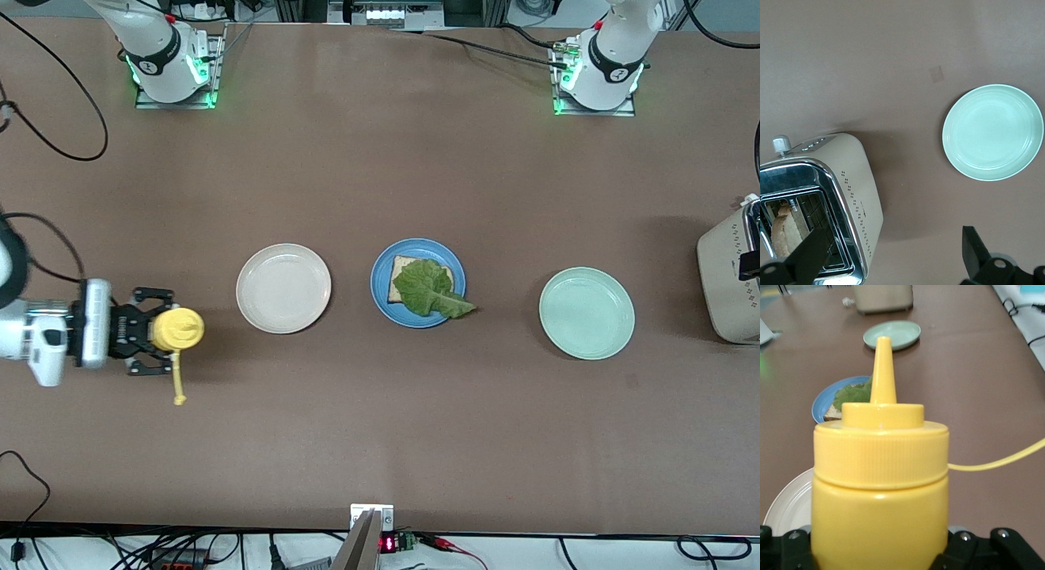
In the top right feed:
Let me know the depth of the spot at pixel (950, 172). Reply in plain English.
The spot at pixel (950, 172) is at a depth of 50.8 cm.
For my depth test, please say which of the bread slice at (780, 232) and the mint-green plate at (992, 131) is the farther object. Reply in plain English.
Between the bread slice at (780, 232) and the mint-green plate at (992, 131), the greater distance from the camera belongs to the mint-green plate.
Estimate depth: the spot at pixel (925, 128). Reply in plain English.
Measured from the camera, the spot at pixel (925, 128) is 48.5 cm away.
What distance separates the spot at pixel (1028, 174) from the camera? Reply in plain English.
Along the camera's viewing axis, the spot at pixel (1028, 174) is 49.4 cm out.
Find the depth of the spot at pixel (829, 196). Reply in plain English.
In this image, the depth of the spot at pixel (829, 196) is roughly 33.9 cm.
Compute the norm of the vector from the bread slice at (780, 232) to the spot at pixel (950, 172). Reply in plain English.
distance from the bread slice at (780, 232) to the spot at pixel (950, 172) is roughly 33.9 cm
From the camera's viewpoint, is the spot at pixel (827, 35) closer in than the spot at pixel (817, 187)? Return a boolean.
false
